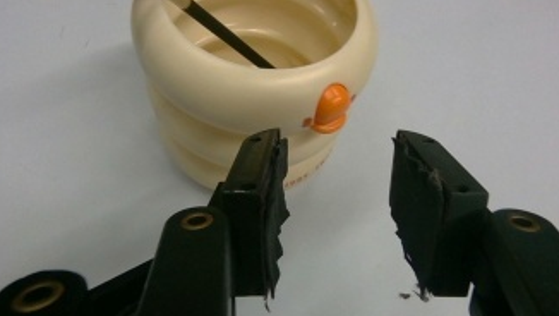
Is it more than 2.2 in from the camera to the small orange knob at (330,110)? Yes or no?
Yes
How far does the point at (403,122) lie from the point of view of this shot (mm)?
~252 mm
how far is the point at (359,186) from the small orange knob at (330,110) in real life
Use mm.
~98 mm
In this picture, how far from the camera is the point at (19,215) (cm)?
~19.5 cm
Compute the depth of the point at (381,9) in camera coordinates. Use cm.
~29.9 cm
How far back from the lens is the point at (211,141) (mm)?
~161 mm
